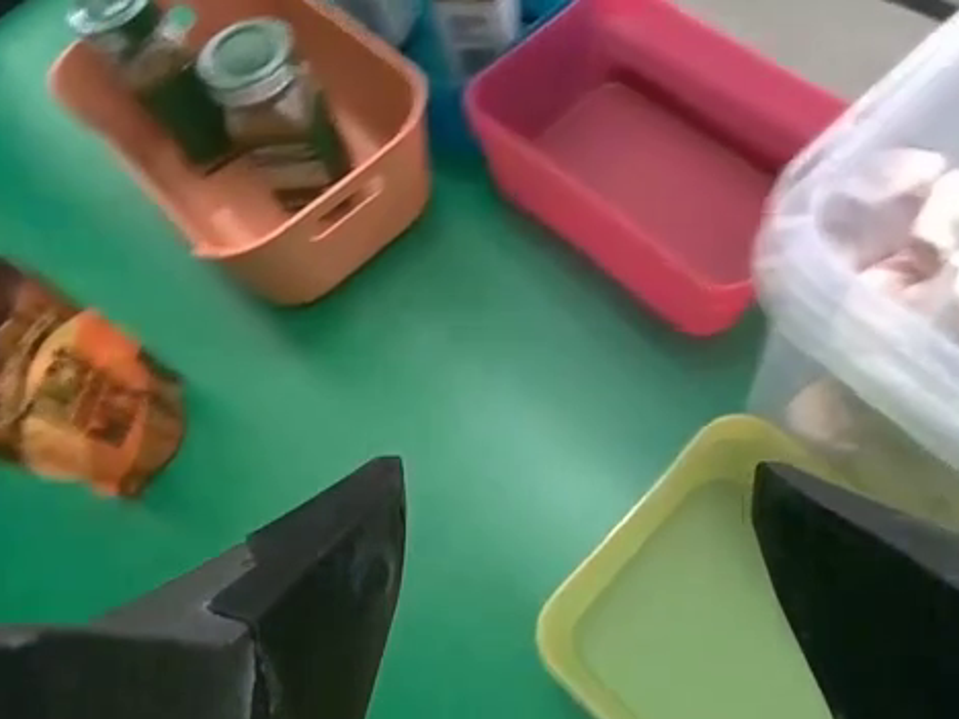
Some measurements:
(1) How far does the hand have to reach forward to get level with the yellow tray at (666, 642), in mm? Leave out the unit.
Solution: 142
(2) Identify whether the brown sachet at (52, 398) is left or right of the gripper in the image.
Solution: left
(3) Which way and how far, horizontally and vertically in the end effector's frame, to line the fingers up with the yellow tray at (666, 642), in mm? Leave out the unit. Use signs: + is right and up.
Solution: 53, -161
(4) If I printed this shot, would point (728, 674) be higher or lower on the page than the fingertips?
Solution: lower
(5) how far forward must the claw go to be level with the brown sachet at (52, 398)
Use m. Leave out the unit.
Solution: 0.171
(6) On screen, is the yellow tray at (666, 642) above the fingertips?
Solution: no
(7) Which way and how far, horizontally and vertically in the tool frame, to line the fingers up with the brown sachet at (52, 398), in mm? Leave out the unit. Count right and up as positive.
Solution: -218, -55
